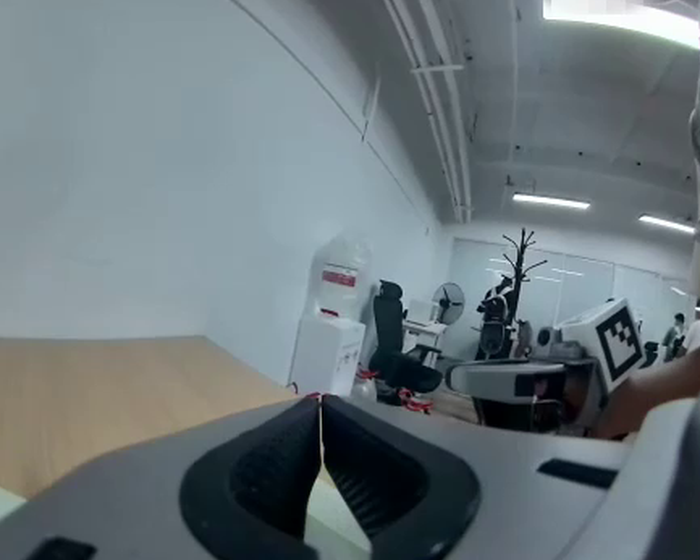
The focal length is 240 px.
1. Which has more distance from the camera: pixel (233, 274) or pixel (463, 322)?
pixel (463, 322)
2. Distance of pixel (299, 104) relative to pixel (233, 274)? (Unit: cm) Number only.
92.1
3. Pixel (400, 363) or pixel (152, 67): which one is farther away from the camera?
pixel (400, 363)
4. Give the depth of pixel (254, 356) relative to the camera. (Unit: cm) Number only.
110.5
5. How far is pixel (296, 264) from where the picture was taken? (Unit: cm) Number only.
127.0
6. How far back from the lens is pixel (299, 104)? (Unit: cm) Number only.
106.1
